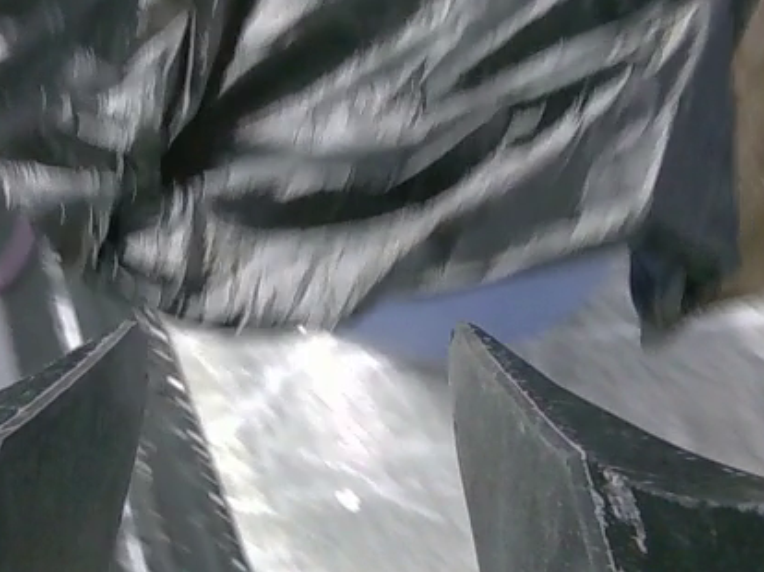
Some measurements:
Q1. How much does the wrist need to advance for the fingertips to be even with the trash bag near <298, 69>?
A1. Roughly 2.7in ahead of the tips.

